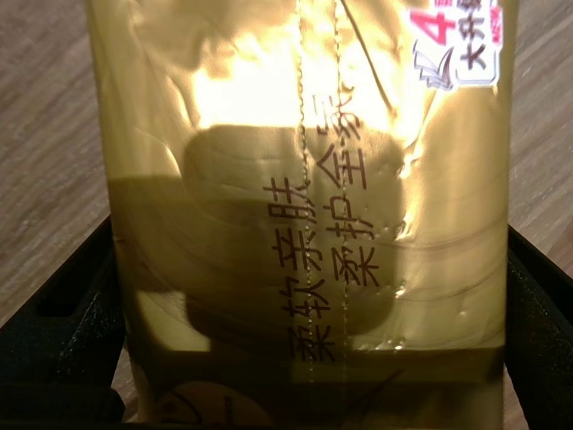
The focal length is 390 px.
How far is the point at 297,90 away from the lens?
6.4 centimetres

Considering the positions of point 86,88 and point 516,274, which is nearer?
point 516,274

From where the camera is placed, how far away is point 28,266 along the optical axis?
0.492 feet

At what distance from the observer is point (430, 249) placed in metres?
0.070

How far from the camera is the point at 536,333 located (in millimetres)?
76

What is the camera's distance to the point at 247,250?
69 millimetres

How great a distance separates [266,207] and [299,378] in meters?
0.032

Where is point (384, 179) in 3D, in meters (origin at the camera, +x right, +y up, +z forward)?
(0.017, 0.006, 0.068)

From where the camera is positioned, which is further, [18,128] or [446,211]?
[18,128]

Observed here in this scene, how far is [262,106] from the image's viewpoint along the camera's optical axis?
65mm

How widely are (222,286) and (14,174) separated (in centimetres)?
11.9

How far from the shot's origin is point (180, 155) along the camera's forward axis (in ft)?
0.222

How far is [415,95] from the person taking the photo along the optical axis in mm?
66

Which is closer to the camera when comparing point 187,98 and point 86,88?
point 187,98

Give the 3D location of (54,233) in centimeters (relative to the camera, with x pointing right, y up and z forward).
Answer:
(-9.0, -0.7, 14.9)

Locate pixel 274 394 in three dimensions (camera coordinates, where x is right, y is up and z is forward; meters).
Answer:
(-0.002, -0.033, 0.071)

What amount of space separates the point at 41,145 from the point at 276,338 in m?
0.124

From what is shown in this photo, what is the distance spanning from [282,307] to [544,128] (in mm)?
143

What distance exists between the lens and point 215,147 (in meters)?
0.067

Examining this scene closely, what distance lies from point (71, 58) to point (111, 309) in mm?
102
